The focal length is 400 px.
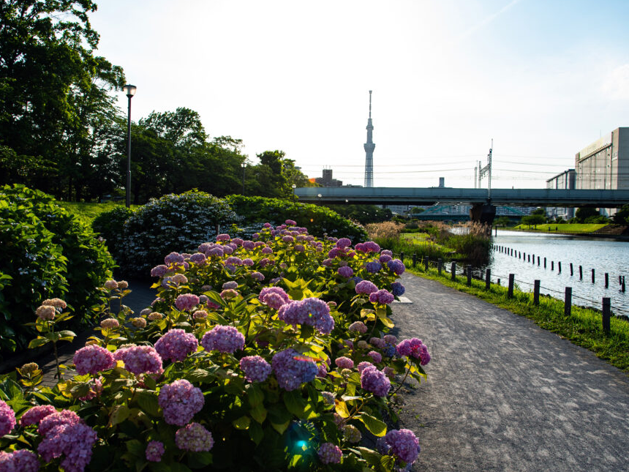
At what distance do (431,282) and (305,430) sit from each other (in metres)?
15.1

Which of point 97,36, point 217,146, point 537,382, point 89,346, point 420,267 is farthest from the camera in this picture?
point 217,146

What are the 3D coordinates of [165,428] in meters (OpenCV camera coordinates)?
(-0.62, 0.81, 1.67)

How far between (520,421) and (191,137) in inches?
2057

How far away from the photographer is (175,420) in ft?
5.19

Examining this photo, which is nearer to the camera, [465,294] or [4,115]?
[465,294]

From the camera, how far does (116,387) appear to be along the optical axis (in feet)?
6.23

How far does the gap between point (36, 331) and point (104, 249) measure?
226 centimetres

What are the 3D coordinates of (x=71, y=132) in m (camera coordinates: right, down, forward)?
(-18.31, -7.81, 30.03)

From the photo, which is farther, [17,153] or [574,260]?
[574,260]

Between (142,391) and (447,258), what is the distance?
26.7 m

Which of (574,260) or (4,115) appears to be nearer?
(4,115)

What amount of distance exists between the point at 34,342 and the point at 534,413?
5470 millimetres

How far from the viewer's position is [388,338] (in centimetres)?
405

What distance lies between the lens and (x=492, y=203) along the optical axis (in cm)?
6227

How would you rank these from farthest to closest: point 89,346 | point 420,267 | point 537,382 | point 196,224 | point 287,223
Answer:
point 420,267 > point 196,224 > point 287,223 > point 537,382 > point 89,346

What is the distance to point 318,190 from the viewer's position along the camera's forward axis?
60348 mm

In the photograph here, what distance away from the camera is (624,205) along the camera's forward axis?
69.6 m

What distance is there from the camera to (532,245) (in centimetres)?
5306

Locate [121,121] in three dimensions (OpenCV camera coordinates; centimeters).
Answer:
(-1958, -1158, 4063)

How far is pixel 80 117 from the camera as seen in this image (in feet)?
97.9

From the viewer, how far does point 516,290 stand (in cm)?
1460

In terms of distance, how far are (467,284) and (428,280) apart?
155cm
